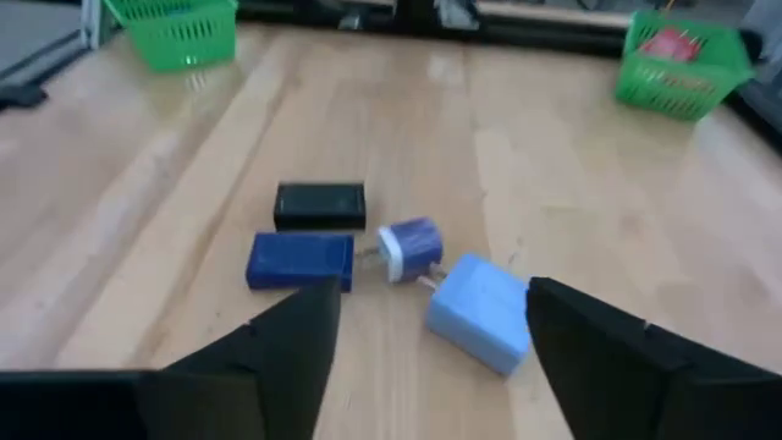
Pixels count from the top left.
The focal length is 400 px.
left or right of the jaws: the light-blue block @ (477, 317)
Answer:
Right
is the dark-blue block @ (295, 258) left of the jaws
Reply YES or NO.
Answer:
YES
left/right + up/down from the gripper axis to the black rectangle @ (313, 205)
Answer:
Left: 6.5cm, then down: 2.8cm
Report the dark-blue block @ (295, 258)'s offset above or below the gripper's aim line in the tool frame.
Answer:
Down: 4.7cm
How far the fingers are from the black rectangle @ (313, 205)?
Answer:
17.3cm
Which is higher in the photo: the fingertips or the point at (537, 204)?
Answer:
The point at (537, 204)
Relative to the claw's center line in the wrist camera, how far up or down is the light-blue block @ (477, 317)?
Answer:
Down: 6.1cm
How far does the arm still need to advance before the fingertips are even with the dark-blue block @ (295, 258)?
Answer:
11.7cm
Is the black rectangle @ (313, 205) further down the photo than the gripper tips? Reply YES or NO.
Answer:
NO
